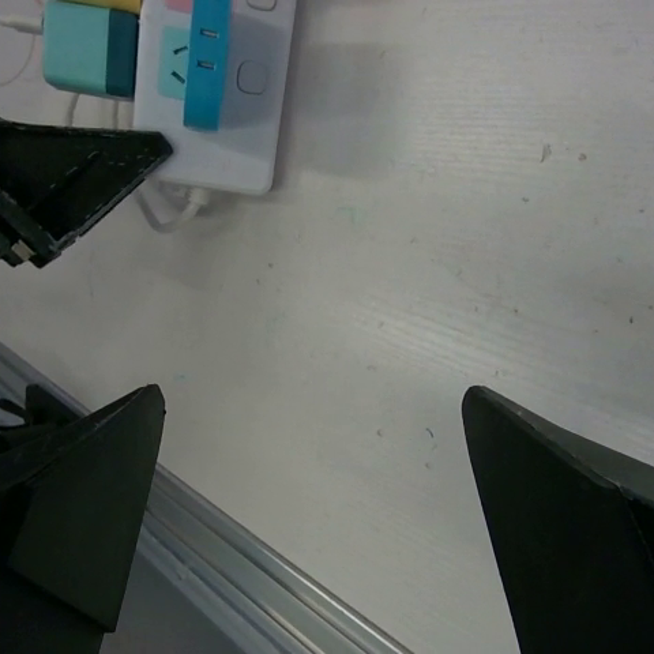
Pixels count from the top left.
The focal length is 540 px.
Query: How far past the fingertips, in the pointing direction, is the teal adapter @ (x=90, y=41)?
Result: 0.199 metres
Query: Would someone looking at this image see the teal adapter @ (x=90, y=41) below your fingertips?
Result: no
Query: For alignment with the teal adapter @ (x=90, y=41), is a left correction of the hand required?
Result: yes
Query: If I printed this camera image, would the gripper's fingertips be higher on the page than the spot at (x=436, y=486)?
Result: yes
